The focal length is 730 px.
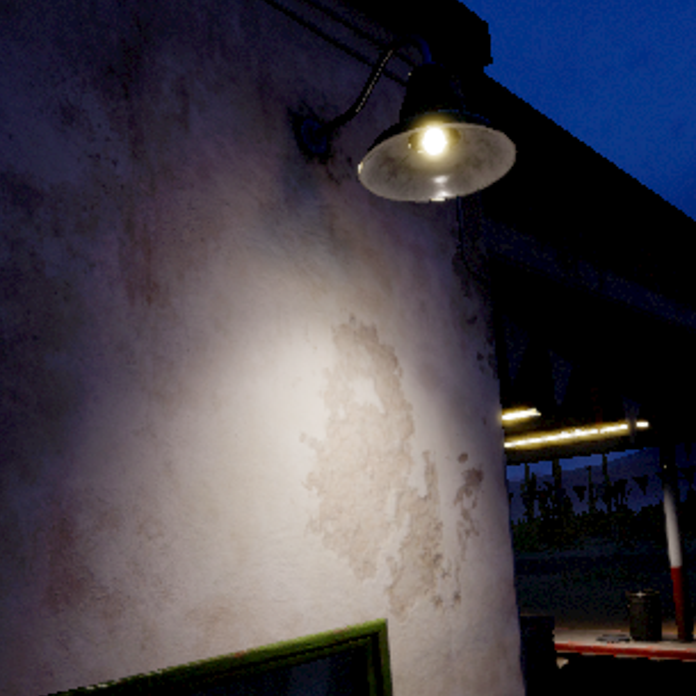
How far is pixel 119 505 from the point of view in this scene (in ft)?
6.00

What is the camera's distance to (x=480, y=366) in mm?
3150

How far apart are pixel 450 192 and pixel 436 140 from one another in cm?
25

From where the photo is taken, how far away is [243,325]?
226 centimetres

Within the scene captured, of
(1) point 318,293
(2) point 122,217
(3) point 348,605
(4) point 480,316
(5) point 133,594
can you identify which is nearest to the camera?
(5) point 133,594

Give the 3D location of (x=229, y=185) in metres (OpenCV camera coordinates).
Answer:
(-0.36, -0.47, 2.35)

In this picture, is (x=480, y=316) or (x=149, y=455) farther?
(x=480, y=316)

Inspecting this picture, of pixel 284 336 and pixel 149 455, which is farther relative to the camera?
pixel 284 336

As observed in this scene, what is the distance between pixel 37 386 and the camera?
1765 millimetres

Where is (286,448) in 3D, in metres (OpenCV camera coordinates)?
(-0.19, 0.32, 2.27)

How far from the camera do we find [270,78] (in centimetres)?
259

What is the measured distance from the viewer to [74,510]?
5.72 ft

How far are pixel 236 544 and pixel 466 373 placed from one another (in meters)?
1.38

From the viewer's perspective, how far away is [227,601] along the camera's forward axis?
77.8 inches

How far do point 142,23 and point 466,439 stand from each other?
179 cm

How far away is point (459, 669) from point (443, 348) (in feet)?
4.17

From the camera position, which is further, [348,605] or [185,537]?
[348,605]

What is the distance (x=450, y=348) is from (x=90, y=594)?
1.77 m

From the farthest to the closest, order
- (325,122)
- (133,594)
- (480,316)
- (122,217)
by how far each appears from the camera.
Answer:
(480,316)
(325,122)
(122,217)
(133,594)

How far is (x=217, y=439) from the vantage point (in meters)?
2.09

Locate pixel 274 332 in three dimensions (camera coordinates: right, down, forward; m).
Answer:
(-0.23, -0.04, 2.35)

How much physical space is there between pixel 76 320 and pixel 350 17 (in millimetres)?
1728

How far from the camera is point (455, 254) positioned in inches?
125
